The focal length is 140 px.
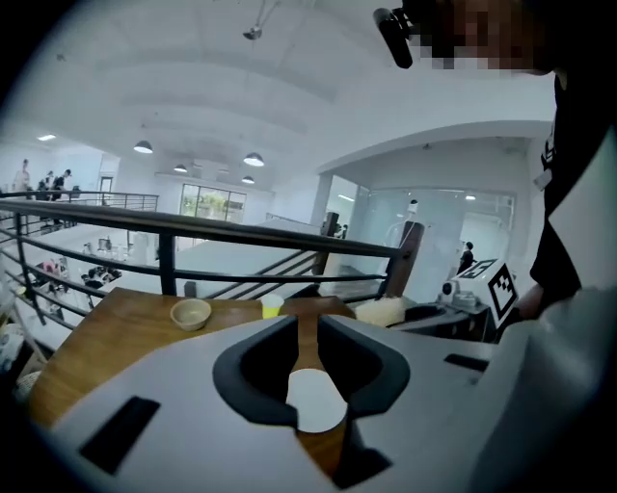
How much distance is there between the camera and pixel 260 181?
15.312ft

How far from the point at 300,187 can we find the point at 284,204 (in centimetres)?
83.2

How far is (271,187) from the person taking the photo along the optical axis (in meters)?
4.676

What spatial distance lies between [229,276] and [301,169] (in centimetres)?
400.4

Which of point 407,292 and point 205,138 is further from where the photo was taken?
point 205,138

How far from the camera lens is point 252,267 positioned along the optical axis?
2.090m

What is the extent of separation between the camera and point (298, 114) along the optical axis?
2.498 metres

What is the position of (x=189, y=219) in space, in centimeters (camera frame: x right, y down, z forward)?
(-41.5, -9.3, 42.8)

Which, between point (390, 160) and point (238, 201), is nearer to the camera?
point (390, 160)

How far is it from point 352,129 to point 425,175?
1.967 m

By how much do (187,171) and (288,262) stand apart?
5.032 m

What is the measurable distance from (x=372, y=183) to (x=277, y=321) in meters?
4.763

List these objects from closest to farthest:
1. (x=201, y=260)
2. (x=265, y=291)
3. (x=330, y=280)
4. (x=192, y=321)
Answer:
(x=192, y=321), (x=330, y=280), (x=201, y=260), (x=265, y=291)

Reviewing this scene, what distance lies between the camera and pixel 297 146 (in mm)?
3768

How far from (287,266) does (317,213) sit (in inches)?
68.07

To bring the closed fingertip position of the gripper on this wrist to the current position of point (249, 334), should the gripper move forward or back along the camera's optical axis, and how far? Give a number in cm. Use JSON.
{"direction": "back", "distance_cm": 4.5}

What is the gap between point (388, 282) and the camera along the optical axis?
1132 millimetres

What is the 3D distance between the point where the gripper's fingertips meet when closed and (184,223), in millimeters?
551

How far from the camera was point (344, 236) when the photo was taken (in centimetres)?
420.2

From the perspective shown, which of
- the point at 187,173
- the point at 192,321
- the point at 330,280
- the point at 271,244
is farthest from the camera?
the point at 187,173

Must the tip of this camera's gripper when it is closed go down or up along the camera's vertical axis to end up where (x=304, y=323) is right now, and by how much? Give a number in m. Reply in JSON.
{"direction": "down", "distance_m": 0.226}

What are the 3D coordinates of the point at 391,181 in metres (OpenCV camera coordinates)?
(2.221, -1.692, 3.369)

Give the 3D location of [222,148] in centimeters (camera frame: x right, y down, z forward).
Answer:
(-267.0, -303.7, 370.6)

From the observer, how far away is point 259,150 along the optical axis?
394.1cm

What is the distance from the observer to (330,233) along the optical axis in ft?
8.370

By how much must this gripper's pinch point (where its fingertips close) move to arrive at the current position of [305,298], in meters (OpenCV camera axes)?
(-0.019, 0.194, 0.540)

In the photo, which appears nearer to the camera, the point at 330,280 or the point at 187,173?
the point at 330,280
